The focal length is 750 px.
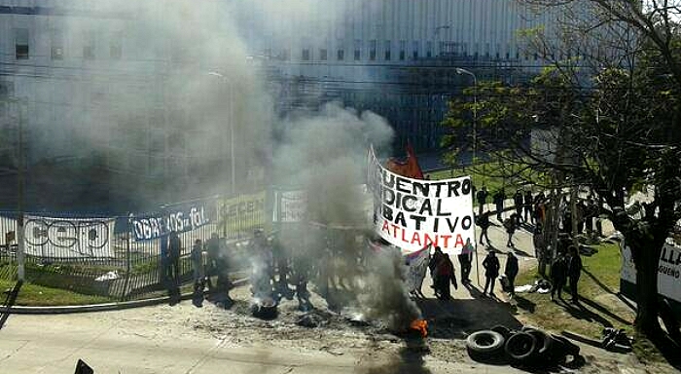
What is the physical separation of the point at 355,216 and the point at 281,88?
19.3 m

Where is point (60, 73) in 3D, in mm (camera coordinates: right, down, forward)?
(-12859, -5211, 34688)

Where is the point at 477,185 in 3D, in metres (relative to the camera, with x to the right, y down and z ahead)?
(5.45, -0.06, 30.11)

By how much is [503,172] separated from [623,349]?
318cm

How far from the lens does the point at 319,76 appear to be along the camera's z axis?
3831cm

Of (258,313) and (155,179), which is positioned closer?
(258,313)

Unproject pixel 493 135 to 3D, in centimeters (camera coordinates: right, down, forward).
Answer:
(278, -93, 1369)

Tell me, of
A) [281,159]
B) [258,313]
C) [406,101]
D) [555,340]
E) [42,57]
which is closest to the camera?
[555,340]

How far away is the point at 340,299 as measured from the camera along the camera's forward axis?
13523 millimetres

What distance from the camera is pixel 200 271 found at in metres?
14.7

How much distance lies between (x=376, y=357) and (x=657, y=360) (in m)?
4.02

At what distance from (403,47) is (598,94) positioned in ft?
101

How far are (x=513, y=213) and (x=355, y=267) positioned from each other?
8.80m

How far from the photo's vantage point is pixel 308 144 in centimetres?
2878

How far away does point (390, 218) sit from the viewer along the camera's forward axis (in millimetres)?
12883

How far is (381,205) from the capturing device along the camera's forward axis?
13.2 metres

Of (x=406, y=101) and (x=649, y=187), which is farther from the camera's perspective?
(x=406, y=101)

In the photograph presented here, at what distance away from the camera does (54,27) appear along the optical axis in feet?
115

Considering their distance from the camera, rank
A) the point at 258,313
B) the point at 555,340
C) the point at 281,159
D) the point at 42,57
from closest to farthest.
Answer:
the point at 555,340 → the point at 258,313 → the point at 281,159 → the point at 42,57

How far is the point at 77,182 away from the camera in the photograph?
31.4m

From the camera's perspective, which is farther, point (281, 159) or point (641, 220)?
point (281, 159)

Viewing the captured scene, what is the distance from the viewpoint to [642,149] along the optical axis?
11.0 m

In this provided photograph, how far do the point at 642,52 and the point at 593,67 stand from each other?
0.98 m
